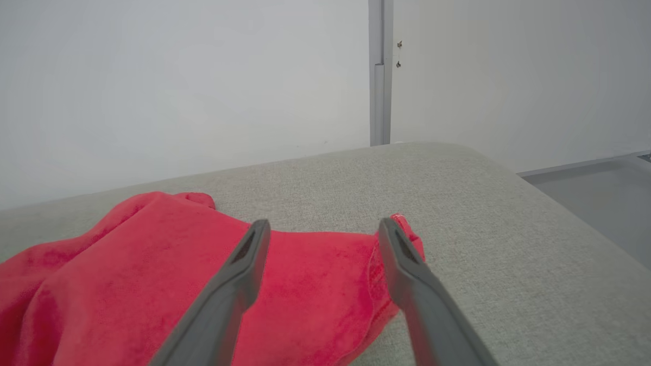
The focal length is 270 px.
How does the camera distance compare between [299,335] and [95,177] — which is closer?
[299,335]

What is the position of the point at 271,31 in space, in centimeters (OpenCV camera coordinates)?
(-9.6, -26.9, 46.4)

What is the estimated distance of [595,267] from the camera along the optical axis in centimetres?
20.3

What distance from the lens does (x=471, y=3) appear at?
1.778ft

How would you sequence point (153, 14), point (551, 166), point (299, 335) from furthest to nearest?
point (551, 166) → point (153, 14) → point (299, 335)

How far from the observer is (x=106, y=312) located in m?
0.146

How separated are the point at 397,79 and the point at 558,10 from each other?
1.323 ft

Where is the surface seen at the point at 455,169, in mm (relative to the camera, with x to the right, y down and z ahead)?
(166, -18, 347)

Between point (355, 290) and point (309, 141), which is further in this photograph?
point (309, 141)

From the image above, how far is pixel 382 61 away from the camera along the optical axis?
1.779 feet

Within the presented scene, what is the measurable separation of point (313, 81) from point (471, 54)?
1.206 ft

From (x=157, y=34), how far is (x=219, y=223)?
1.313 ft

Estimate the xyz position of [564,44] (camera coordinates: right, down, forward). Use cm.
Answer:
(57.4, -33.3, 62.6)

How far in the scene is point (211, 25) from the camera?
440 millimetres

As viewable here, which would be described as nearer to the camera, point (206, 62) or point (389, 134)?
point (206, 62)

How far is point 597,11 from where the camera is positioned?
23.76 inches

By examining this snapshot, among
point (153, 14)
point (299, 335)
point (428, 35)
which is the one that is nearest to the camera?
point (299, 335)

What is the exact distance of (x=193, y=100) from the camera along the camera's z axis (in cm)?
48.8

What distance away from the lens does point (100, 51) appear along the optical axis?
42.1 centimetres

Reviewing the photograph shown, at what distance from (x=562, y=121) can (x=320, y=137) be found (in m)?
0.690

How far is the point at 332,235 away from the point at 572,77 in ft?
2.747

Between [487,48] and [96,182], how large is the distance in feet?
2.904

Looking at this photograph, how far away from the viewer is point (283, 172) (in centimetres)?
36.4
